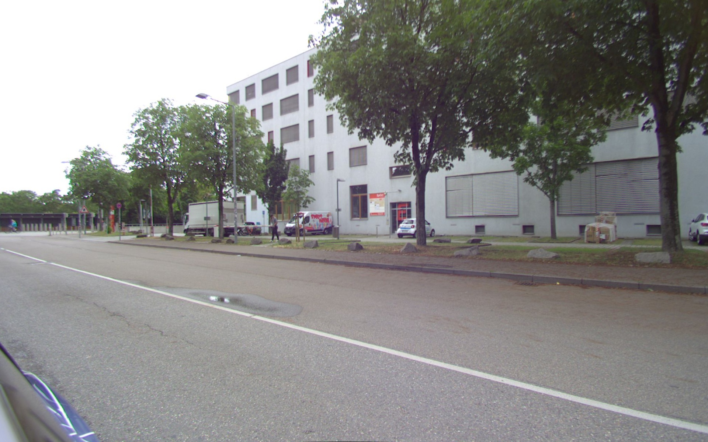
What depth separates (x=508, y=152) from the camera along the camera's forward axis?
78.8ft

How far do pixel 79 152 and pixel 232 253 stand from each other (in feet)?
137

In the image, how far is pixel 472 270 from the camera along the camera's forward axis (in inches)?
393

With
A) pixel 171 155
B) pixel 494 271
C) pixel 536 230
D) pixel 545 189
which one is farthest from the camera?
pixel 171 155

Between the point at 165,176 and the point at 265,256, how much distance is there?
802 inches

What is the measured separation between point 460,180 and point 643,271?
22355mm

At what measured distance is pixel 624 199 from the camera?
77.2 feet

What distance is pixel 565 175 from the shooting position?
72.0 ft

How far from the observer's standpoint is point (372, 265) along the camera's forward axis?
11.9 metres

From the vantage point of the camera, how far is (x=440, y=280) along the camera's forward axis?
30.9 feet

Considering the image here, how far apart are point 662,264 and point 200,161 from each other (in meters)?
23.7

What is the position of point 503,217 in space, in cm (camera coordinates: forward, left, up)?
(2825, -1188, 13)

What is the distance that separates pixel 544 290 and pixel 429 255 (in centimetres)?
593

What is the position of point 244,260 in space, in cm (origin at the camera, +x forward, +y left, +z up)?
(1531, 433, -167)

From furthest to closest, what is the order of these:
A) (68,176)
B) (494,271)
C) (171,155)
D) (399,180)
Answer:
(68,176), (399,180), (171,155), (494,271)

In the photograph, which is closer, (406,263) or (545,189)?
(406,263)

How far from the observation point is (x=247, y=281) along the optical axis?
9912mm

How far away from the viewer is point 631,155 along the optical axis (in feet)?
76.2

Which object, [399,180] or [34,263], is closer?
[34,263]

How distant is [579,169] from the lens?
2248cm

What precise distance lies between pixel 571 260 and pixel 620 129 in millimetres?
18290

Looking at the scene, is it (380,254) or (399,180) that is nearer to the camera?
(380,254)

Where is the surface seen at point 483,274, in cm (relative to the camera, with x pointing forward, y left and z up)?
(955, -350, -138)
